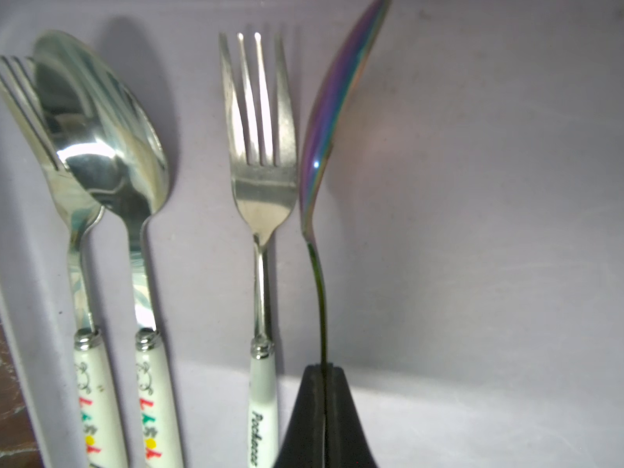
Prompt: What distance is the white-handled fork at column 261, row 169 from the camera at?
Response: 0.091 m.

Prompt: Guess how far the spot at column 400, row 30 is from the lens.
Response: 0.073 m.

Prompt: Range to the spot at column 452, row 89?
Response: 0.075 m.

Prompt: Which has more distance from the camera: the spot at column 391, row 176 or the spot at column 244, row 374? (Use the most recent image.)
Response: The spot at column 244, row 374.

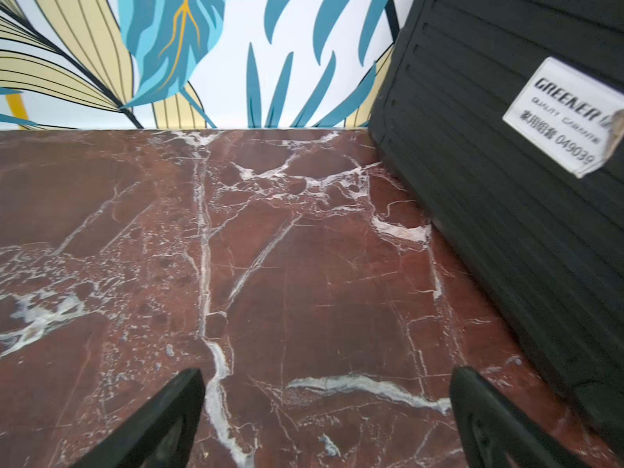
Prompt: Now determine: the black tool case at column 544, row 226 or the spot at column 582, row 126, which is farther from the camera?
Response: The black tool case at column 544, row 226.

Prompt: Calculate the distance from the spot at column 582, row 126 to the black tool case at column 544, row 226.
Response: 0.059 m.

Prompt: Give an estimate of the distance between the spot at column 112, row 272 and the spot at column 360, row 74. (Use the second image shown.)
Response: 0.384 m.

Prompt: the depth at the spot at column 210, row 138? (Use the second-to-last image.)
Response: 0.092 m.

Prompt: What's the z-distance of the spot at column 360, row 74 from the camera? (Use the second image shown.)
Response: 0.385 m.

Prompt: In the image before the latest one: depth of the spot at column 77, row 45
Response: 0.073 m.

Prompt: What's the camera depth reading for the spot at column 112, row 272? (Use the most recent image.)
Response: 0.251 m.

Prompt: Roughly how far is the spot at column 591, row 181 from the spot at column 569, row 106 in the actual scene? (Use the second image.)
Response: 0.045 m.

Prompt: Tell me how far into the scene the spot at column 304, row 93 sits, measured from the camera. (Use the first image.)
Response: 0.082 m.

